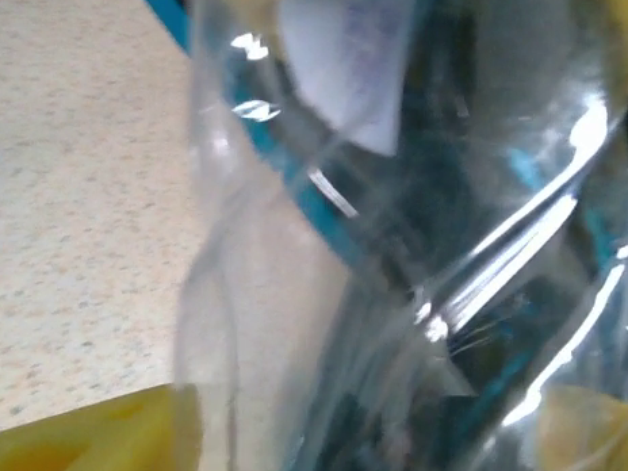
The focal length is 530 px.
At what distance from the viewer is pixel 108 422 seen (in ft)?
0.256

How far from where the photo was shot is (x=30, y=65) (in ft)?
1.167

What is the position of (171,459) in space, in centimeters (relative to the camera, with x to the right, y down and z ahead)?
(-2.3, 3.6, 8.9)

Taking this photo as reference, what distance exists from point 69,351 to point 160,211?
0.422 feet

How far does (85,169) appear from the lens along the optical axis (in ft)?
1.159

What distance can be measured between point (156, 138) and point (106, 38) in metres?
0.092

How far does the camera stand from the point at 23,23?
0.368m

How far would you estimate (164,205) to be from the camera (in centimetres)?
39.5

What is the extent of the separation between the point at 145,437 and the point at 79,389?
0.231 meters

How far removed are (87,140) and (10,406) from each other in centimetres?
18.1

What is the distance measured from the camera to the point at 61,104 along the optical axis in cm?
36.2

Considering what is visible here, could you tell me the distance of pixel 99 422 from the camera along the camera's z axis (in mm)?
78

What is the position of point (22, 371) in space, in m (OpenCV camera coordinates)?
(-0.140, 0.065, 0.266)

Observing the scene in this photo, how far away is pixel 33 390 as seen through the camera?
0.266 m

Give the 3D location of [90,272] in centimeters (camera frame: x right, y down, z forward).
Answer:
(-13.1, 2.2, 32.1)

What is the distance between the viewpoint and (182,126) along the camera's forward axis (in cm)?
45.5
